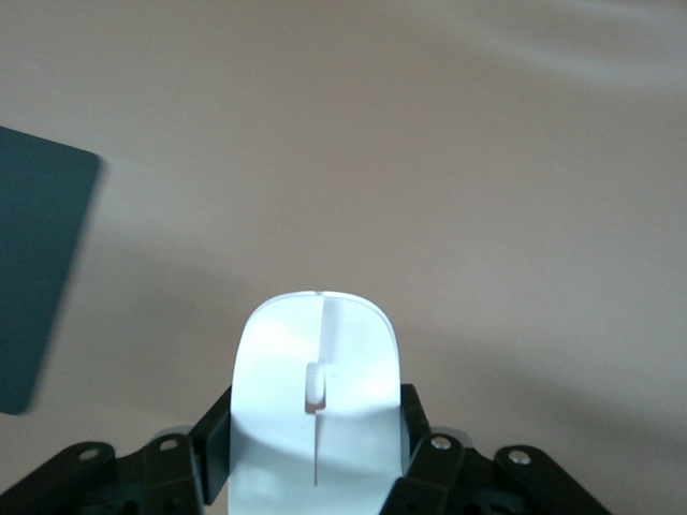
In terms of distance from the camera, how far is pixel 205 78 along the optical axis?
326 millimetres

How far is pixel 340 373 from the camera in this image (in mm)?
134

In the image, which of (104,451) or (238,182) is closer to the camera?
(104,451)

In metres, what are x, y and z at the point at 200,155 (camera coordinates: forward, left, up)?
(0.324, 0.115, 0.084)

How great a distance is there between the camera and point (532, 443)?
0.327 meters

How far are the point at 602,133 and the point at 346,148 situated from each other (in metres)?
0.211

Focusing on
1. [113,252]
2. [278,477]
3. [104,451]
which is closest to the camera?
[104,451]

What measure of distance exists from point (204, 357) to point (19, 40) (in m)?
0.285

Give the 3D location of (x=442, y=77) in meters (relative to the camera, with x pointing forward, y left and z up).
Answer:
(0.334, -0.077, 0.149)

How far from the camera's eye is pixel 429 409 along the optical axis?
1.066 ft

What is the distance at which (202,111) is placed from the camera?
0.325 meters

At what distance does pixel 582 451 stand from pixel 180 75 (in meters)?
0.436

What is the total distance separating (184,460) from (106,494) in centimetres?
1.9

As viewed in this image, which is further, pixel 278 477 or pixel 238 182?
pixel 238 182

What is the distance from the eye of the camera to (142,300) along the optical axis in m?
0.319

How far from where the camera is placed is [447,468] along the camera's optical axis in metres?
0.104

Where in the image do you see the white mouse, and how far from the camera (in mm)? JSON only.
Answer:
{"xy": [318, 398], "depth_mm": 132}

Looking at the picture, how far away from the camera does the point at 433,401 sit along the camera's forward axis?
1.067ft
